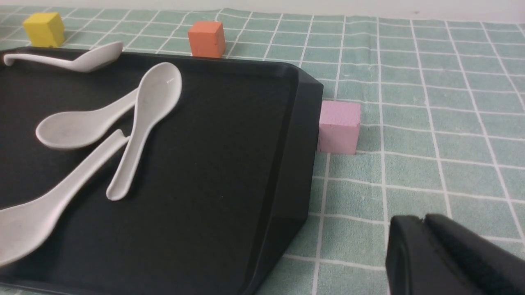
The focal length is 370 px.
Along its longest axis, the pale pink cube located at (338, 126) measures 48 mm.
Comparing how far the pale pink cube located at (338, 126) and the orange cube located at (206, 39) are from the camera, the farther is the orange cube.
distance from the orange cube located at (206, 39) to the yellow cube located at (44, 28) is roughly 220 mm
